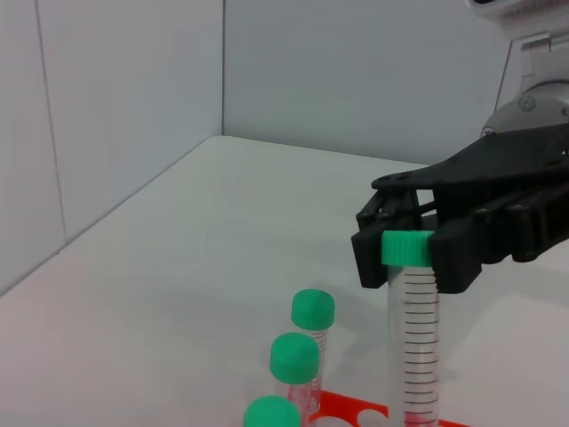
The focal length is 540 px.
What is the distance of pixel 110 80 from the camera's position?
517 mm

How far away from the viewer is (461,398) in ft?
1.233

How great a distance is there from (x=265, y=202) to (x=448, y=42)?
0.314 m

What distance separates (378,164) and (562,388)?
1.364ft

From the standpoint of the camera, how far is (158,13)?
0.575 meters

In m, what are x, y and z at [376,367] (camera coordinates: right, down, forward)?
(0.071, 0.111, 0.396)

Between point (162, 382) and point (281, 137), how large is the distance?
49.9 cm

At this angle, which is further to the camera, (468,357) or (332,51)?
(332,51)

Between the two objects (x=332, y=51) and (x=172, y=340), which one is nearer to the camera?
(x=172, y=340)

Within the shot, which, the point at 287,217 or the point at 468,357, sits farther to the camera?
the point at 287,217

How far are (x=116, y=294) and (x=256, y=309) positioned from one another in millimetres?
116

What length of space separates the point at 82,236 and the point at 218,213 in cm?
14.0

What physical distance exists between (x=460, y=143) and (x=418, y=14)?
7.07 inches

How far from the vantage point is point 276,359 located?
0.743 feet

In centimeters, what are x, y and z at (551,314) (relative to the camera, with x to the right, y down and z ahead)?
(23.5, 8.5, 47.1)

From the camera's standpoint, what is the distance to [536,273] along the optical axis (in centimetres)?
53.0

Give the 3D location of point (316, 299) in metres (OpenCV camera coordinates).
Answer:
(0.018, 0.041, 0.264)

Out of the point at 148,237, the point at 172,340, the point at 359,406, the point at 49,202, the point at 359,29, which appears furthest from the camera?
the point at 359,29

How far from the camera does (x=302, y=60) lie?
0.745m

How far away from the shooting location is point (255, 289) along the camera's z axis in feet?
1.538

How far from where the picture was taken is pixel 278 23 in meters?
0.732

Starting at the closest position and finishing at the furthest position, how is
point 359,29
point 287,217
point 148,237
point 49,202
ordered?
point 49,202 → point 148,237 → point 287,217 → point 359,29

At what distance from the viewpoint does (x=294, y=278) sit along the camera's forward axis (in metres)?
0.489
